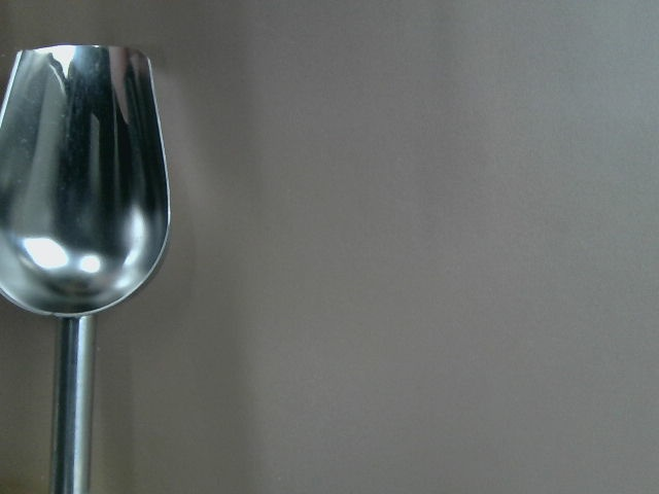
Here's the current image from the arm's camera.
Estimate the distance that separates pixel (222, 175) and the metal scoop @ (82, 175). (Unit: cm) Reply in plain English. Just about 7.4 cm.
